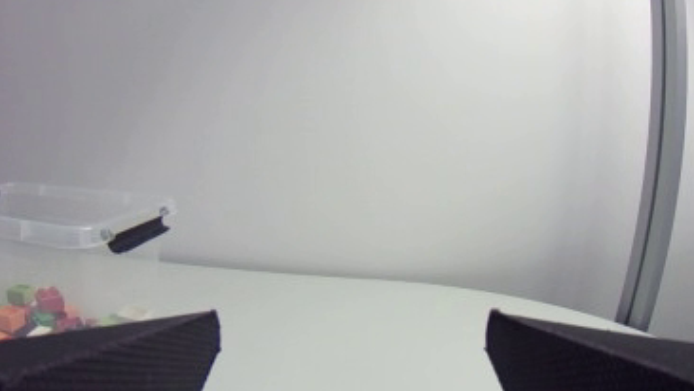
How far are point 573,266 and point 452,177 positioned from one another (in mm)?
354

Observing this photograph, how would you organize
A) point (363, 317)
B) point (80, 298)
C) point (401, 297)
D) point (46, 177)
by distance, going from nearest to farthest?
1. point (80, 298)
2. point (363, 317)
3. point (401, 297)
4. point (46, 177)

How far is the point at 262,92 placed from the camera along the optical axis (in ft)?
2.52

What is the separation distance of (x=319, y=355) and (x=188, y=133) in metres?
0.49

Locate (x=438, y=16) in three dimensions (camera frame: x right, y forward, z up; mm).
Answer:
(173, 761, 343)

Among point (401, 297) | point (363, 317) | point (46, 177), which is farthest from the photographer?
point (46, 177)

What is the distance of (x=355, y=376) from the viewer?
449 millimetres

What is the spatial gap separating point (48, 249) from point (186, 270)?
46.6 cm

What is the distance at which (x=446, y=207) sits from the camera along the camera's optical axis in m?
0.81

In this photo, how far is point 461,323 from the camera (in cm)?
61.4

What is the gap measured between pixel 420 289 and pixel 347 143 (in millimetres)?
296

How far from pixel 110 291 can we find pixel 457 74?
0.69 metres

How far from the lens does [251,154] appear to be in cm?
78.3

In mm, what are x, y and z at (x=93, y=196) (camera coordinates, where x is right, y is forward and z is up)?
(-307, 460, 1)

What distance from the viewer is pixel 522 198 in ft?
2.69

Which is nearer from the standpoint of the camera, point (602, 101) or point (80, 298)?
point (80, 298)

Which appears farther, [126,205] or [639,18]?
[639,18]

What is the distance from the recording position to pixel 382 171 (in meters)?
0.80

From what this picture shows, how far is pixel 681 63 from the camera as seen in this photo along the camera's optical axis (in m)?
0.52

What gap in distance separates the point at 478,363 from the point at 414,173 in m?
0.40

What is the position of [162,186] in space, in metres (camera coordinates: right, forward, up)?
(-0.358, 0.782, 0.019)

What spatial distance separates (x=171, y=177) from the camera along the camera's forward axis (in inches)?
30.75

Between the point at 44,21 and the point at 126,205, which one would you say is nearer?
the point at 126,205
